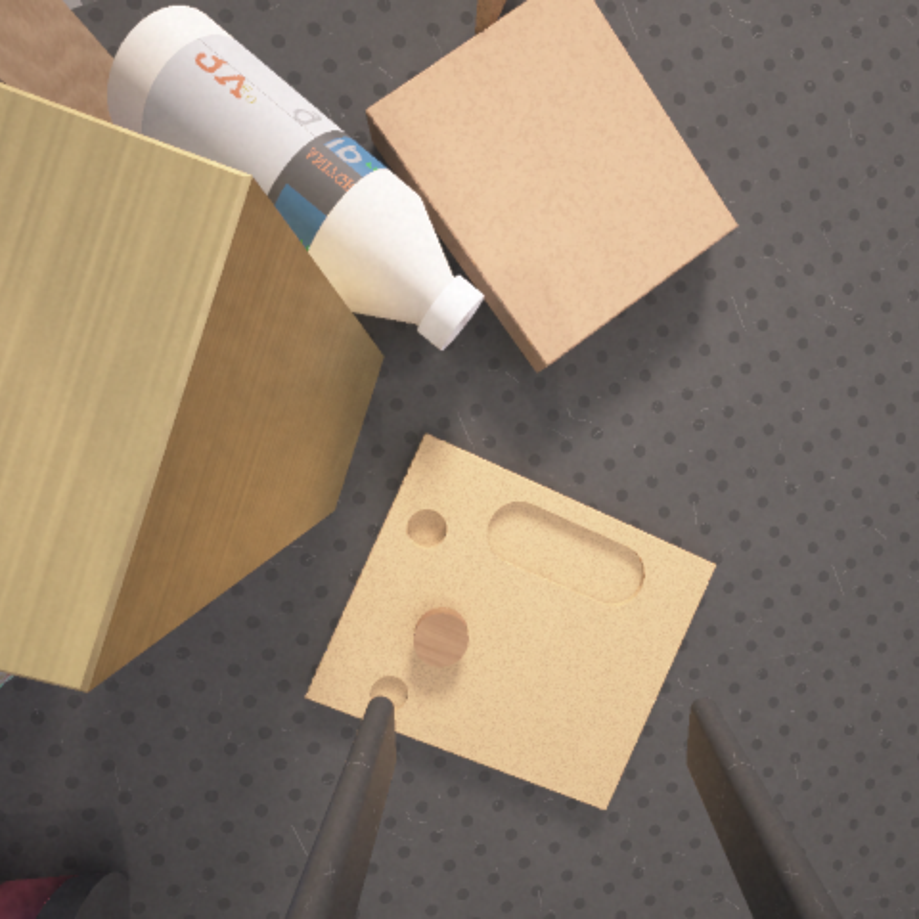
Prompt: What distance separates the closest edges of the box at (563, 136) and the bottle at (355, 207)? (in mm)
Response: 4

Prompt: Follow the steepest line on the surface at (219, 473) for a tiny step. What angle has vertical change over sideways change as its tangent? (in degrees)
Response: 90

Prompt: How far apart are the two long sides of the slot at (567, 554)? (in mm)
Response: 31

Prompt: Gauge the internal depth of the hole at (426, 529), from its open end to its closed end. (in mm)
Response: 6

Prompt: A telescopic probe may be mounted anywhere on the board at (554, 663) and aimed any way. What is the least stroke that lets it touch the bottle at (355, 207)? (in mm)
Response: 41

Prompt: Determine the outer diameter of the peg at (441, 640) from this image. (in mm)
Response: 26

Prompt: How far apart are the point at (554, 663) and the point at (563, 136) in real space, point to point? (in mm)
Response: 246

